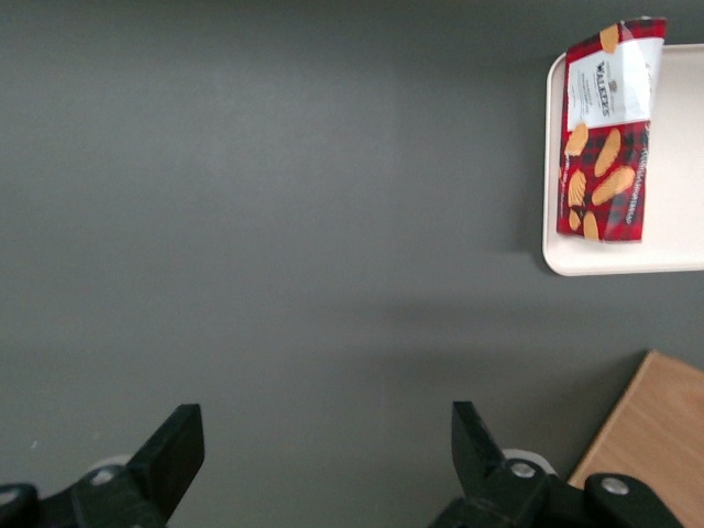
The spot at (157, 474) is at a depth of 11.5 centimeters.
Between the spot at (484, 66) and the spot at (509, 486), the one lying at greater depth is the spot at (484, 66).
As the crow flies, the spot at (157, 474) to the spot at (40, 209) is 53.3 centimeters.
